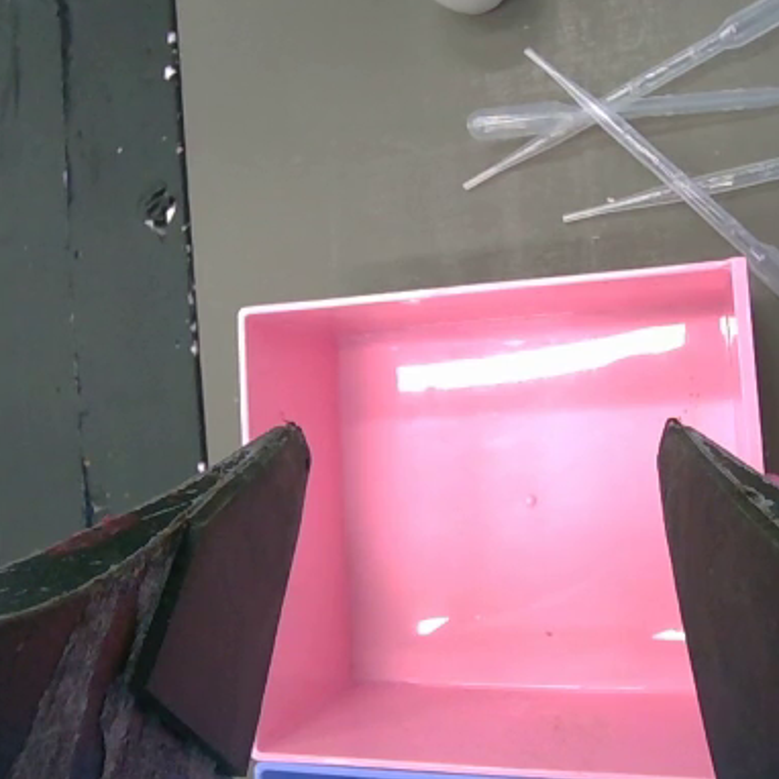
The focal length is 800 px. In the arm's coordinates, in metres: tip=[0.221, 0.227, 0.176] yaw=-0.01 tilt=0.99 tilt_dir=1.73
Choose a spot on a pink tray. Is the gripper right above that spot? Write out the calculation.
Pink tray: at (461, 539)
Where the gripper would land: (590, 435)
Offset right in the image ≈ -0.052 m
Offset up in the image ≈ -0.042 m
Image right, in the arm's axes = (cos(yaw), sin(yaw)) = (cos(-0.01), sin(-0.01)) = (1.000, -0.010)
Image up, in the arm's axes = (-sin(yaw), cos(yaw)) = (0.010, 1.000)
Move = offset right × image right + offset up × image up = -0.052 × (1.000, -0.010) + (-0.042) × (0.010, 1.000) = (-0.052, -0.041) m
Goal = tip + move = (0.221, 0.227) + (-0.052, -0.041) = (0.169, 0.186) m
Length of the move = √((-0.052)² + (-0.041)²) = 0.066 m
Lined up (within 0.02 m)? 0.066 ≥ 0.02, so no
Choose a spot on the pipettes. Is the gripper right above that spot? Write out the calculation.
Pipettes: at (706, 102)
Where the gripper would land: (590, 435)
Offset right in the image ≈ 0.045 m
Offset up in the image ≈ 0.128 m
Image right, in the arm's axes = (cos(yaw), sin(yaw)) = (cos(-0.01), sin(-0.01)) = (1.000, -0.010)
Image up, in the arm's axes = (-sin(yaw), cos(yaw)) = (0.010, 1.000)
Move = offset right × image right + offset up × image up = 0.045 × (1.000, -0.010) + 0.128 × (0.010, 1.000) = (0.046, 0.128) m
Goal = tip + move = (0.221, 0.227) + (0.046, 0.128) = (0.267, 0.355) m
Length of the move = √(0.046² + 0.128²) = 0.136 m
Lined up (within 0.02 m)? 0.136 ≥ 0.02, so no
